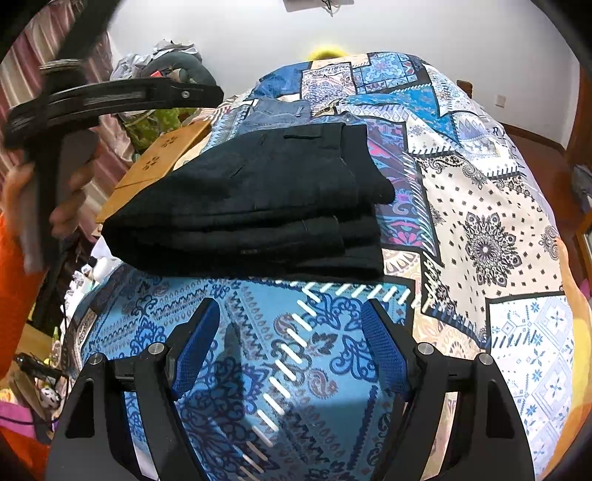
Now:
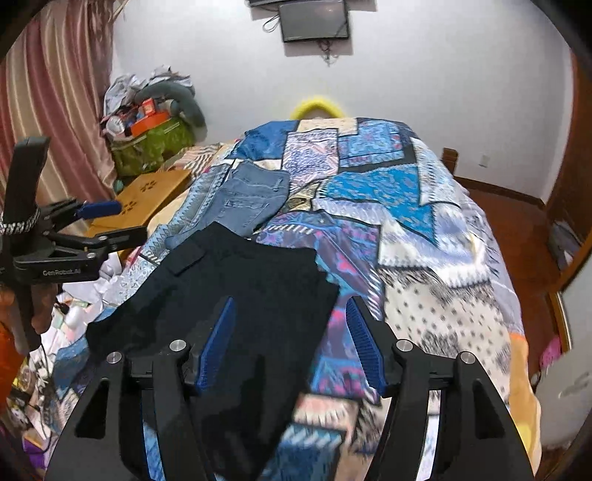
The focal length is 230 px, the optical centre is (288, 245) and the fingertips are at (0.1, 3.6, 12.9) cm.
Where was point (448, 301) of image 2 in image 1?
[484, 182]
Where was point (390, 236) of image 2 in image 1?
[415, 129]
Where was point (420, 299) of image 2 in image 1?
[455, 182]
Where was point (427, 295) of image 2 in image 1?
[461, 177]
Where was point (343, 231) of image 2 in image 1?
[370, 126]
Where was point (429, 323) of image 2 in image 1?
[469, 205]
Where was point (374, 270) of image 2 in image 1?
[406, 154]
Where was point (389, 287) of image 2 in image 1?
[423, 170]
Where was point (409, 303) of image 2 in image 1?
[445, 186]
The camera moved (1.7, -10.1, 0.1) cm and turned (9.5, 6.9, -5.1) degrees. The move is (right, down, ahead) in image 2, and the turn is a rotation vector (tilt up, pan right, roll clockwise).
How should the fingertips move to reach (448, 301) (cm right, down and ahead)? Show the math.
Match in image 1: (484, 182)
Lens distortion: too large to triangulate
Depth ≈ 25.2 cm
Right of the camera ≈ 22.0 cm
Down from the camera ≈ 7.7 cm
From the fingertips = (right, down, depth) − fingertips = (22.0, 7.7, 25.2) − (0.1, 3.6, 12.9) = (21.9, 4.1, 12.3) cm
Between the fingers? no
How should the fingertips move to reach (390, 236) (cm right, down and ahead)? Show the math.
Match in image 1: (415, 129)
Lens distortion: too large to triangulate
Depth ≈ 33.6 cm
Right of the camera ≈ 15.9 cm
Down from the camera ≈ -1.4 cm
From the fingertips = (right, down, depth) − fingertips = (15.9, -1.4, 33.6) − (0.1, 3.6, 12.9) = (15.8, -5.0, 20.7) cm
Between the fingers? no
